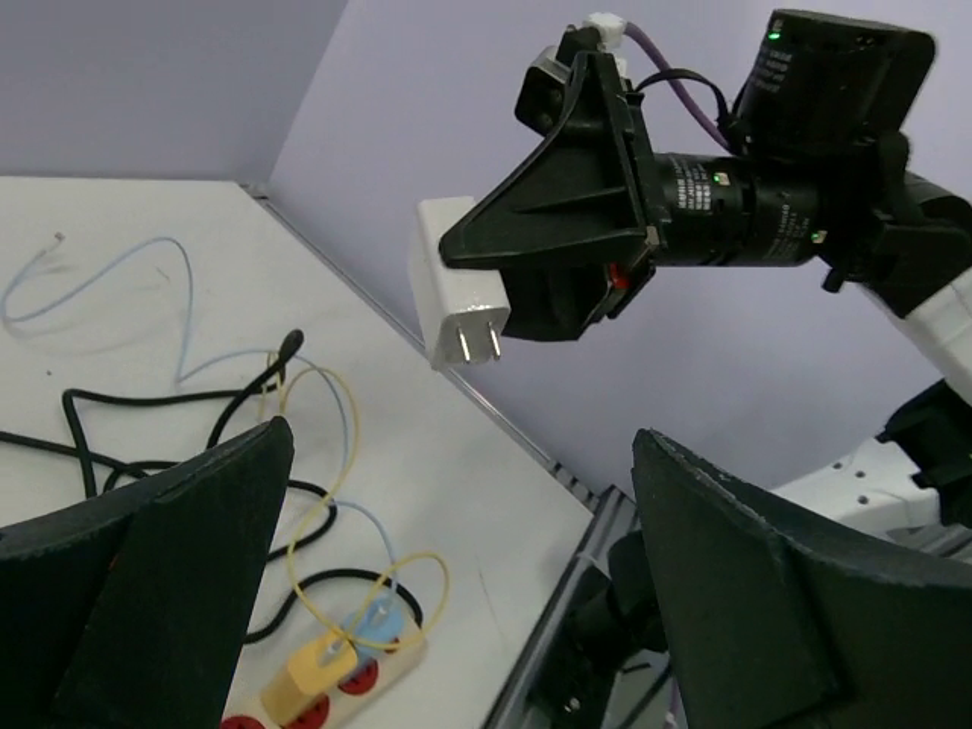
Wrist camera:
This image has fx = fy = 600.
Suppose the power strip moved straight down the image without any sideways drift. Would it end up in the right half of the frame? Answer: no
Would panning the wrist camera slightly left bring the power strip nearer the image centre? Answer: yes
